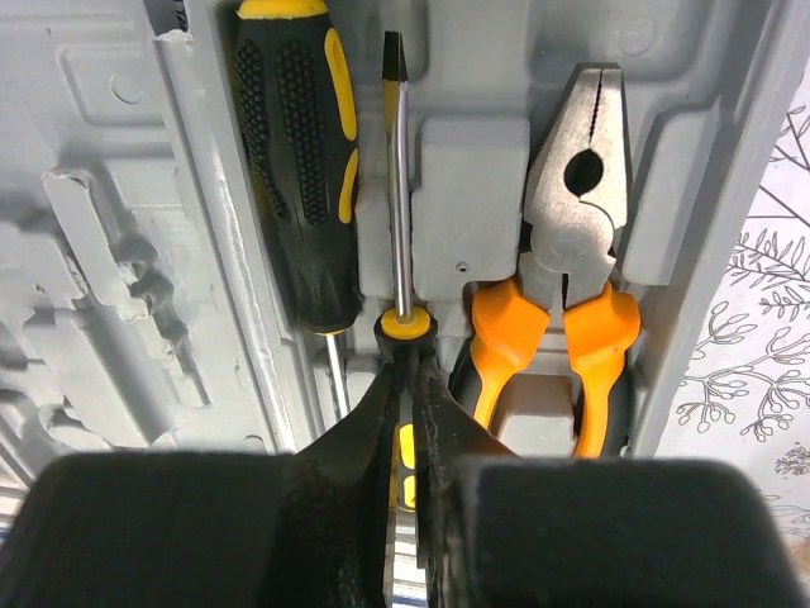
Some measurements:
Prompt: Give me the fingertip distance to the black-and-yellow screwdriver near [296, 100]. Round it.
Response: 8cm

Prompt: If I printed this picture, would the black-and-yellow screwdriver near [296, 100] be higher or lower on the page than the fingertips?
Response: higher

